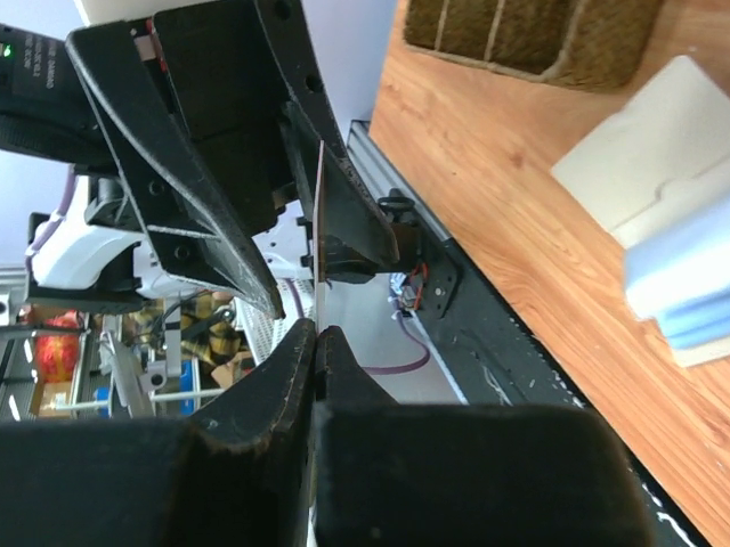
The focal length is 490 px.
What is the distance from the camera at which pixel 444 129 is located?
0.56m

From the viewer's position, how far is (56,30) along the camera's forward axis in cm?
60.7

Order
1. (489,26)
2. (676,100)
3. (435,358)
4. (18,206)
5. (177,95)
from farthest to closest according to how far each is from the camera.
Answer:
1. (18,206)
2. (435,358)
3. (489,26)
4. (676,100)
5. (177,95)

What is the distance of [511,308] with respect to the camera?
1.548ft

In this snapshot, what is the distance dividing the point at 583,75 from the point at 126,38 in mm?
279

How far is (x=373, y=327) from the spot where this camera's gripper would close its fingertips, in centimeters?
62.1

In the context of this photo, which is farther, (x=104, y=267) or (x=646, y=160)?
(x=104, y=267)

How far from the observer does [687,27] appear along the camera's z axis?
30.5 cm

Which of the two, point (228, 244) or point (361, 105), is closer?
point (228, 244)

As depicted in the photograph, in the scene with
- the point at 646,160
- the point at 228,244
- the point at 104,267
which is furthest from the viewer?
the point at 104,267

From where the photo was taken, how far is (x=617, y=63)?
12.80 inches

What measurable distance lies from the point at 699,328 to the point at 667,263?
4.2cm

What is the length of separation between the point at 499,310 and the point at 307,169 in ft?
1.07

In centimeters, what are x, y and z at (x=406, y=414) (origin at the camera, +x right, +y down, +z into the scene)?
(0.3, 1.0, 3.4)

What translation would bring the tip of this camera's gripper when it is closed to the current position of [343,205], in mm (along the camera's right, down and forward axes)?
(6, -43, 41)

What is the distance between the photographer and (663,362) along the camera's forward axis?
0.33 metres

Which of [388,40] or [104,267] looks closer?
[104,267]

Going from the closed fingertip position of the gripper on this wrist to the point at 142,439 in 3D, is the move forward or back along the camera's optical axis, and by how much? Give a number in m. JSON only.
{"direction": "back", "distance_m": 0.117}

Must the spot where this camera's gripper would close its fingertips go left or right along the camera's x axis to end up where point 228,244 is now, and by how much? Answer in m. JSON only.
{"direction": "left", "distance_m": 0.033}

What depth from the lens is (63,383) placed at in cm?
372.0

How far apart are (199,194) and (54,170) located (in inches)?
27.42

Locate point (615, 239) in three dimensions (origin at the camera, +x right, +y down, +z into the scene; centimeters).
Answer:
(17.8, -2.4, 35.7)

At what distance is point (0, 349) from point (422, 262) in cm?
430.9

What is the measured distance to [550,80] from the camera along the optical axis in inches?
12.79

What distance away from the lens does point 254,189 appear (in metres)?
0.22

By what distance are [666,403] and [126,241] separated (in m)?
0.41

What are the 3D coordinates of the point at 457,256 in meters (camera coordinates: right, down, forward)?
(0.101, -0.018, 0.544)
